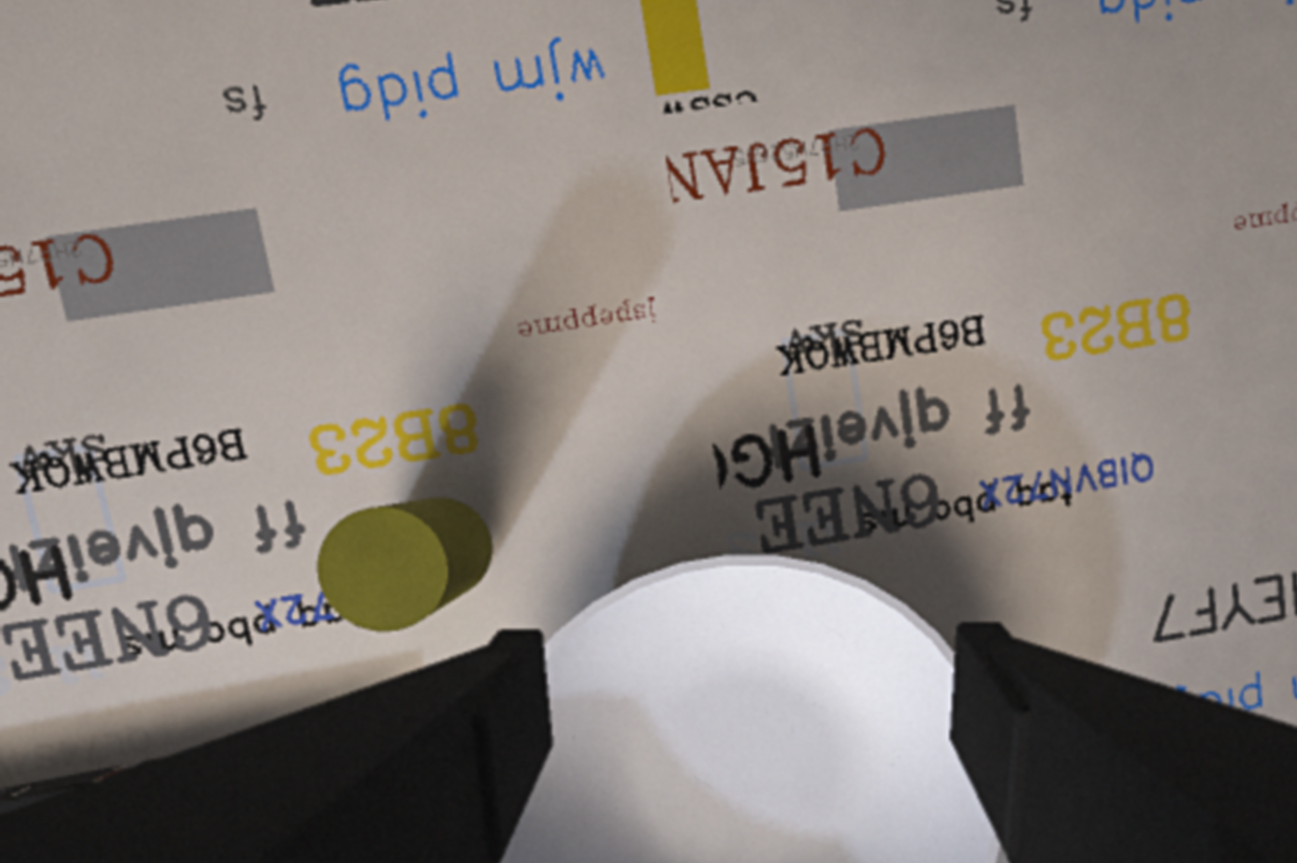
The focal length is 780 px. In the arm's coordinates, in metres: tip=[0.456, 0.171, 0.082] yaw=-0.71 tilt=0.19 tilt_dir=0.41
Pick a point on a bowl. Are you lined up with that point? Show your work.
Bowl: pixel (745, 813)
Where the gripper would land: (715, 573)
Gap right in the picture ~ 0.011 m
Gap up in the picture ~ -0.086 m
Picture right, in the arm's axes = (cos(yaw), sin(yaw)) = (cos(-0.71), sin(-0.71)) = (0.758, -0.652)
Picture up, in the arm's axes = (-sin(yaw), cos(yaw)) = (0.652, 0.758)
Move = gap right * picture right + gap up * picture up = 0.011 * (0.758, -0.652) + (-0.086) * (0.652, 0.758) = (-0.048, -0.072) m
Goal = tip + move = (0.456, 0.171) + (-0.048, -0.072) = (0.408, 0.099) m
Distance to move = sqrt((-0.048)**2 + (-0.072)**2) = 0.087 m
Lined up (within 0.02 m)? 0.087 >= 0.02, so no
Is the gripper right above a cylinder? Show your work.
Cylinder: pixel (402, 562)
Where the gripper would land: (715, 573)
Gap right in the picture ~ -0.082 m
Gap up in the picture ~ 0.008 m
Picture right, in the arm's axes = (cos(yaw), sin(yaw)) = (cos(-0.71), sin(-0.71)) = (0.758, -0.652)
Picture up, in the arm's axes = (-sin(yaw), cos(yaw)) = (0.652, 0.758)
Move = gap right * picture right + gap up * picture up = -0.082 * (0.758, -0.652) + 0.008 * (0.652, 0.758) = (-0.057, 0.060) m
Goal = tip + move = (0.456, 0.171) + (-0.057, 0.060) = (0.399, 0.231) m
Distance to move = sqrt((-0.057)**2 + 0.060**2) = 0.083 m
Lined up (within 0.02 m)? 0.083 >= 0.02, so no
